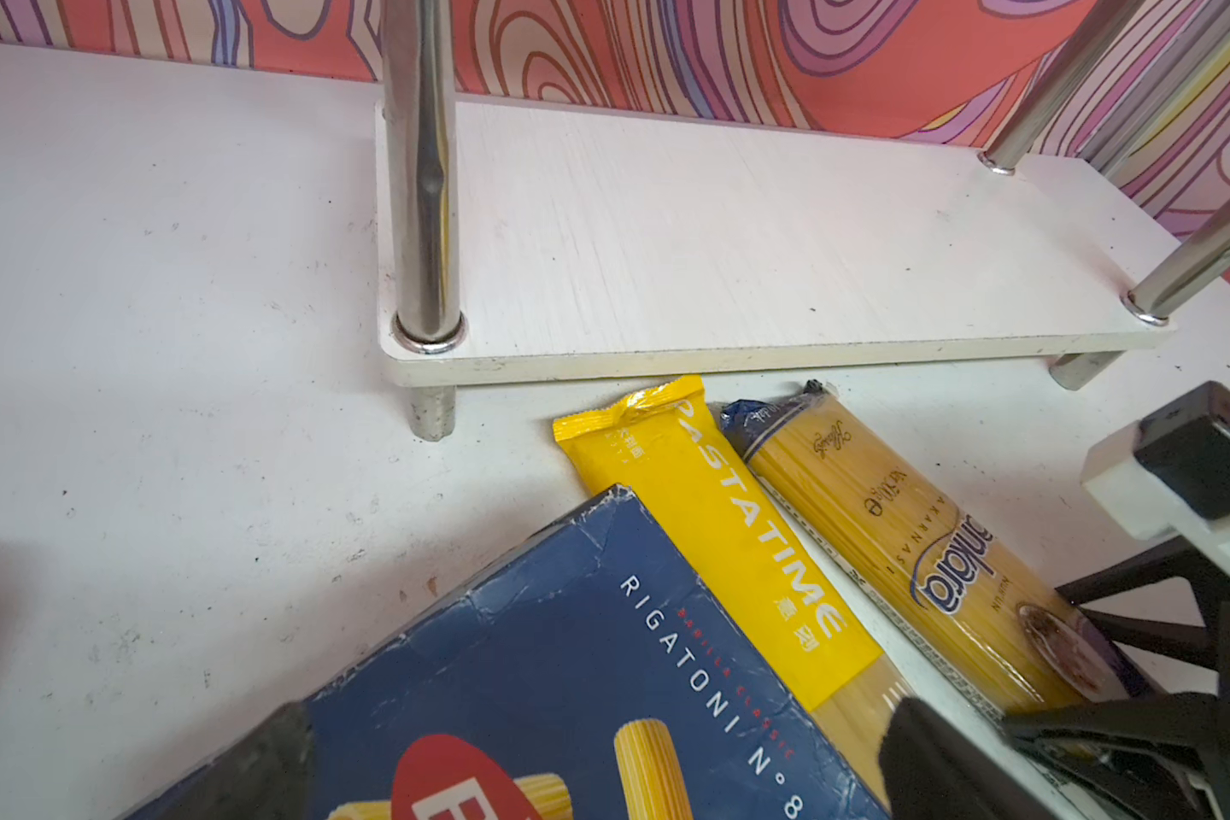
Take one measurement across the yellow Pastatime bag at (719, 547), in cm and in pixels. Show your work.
Physical size ≈ 15.8 cm
Endpoints: (622, 400), (823, 703)
Apparent size = √((823 - 622)² + (703 - 400)²) = 364 px
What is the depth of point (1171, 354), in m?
0.482
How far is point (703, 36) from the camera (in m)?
0.543
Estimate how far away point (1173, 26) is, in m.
0.642
